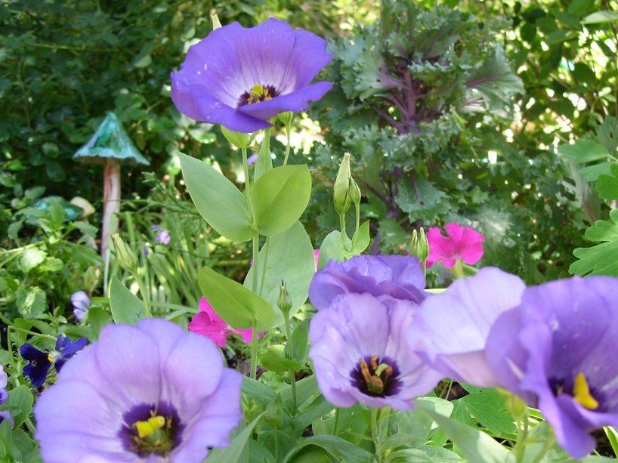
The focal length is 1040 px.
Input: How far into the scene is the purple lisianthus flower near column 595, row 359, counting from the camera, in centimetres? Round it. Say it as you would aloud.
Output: thirty-nine centimetres
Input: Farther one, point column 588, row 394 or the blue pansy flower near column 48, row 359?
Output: the blue pansy flower near column 48, row 359
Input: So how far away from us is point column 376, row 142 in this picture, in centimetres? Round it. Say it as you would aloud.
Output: eighty-one centimetres
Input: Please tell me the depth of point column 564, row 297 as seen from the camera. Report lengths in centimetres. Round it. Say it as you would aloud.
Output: thirty-eight centimetres
